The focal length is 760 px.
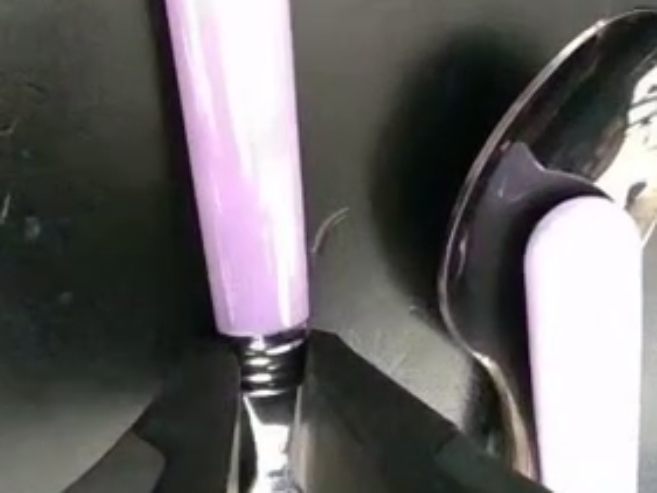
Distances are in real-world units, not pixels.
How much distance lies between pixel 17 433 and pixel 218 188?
4.3cm

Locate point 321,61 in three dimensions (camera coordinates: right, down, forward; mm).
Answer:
(-1, -24, 98)

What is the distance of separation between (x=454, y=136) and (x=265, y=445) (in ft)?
0.162

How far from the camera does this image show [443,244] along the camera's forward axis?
0.367 feet

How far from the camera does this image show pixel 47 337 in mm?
94

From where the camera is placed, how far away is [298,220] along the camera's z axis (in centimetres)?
9.5

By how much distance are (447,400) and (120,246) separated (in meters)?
0.056

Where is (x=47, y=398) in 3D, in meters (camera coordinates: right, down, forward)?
(-0.037, 0.020, 0.096)

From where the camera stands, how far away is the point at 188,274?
9.8cm

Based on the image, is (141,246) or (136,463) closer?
(136,463)

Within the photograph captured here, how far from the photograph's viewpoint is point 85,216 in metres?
0.092

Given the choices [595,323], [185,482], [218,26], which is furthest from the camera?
[595,323]

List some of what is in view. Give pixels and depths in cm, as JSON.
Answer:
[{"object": "lilac-handled utensil", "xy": [220, 64], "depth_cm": 8.5}, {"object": "lilac-handled spoon", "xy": [578, 206], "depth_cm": 10.4}]

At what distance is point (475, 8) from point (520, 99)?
1.5 centimetres

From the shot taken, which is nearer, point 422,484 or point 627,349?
point 422,484

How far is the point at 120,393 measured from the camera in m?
0.100

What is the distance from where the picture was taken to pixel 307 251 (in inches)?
4.04

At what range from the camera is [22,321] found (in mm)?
93
